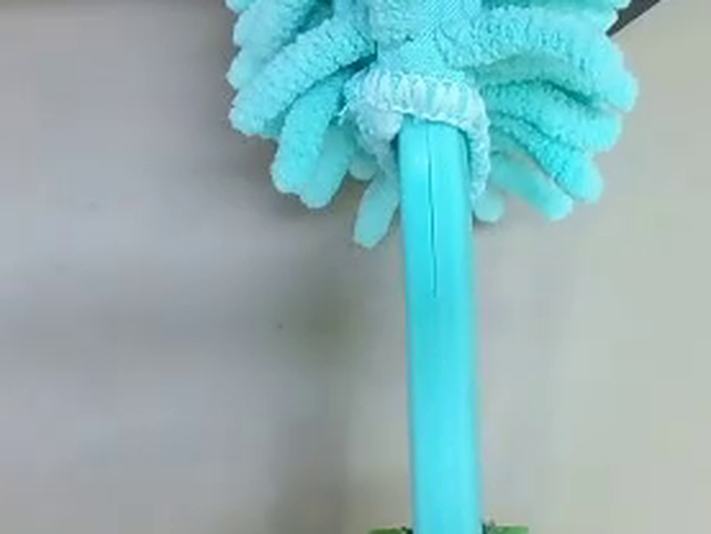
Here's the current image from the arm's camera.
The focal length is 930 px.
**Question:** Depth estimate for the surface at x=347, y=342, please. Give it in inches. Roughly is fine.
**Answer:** 8 in.

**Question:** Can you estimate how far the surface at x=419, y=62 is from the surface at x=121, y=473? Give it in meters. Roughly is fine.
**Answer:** 0.12 m.

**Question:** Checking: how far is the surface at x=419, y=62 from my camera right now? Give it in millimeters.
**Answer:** 127 mm.

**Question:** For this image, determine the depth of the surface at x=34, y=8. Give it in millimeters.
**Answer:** 203 mm.

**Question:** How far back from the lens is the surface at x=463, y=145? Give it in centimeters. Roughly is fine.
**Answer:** 13 cm.

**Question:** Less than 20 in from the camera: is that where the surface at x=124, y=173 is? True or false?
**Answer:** True.

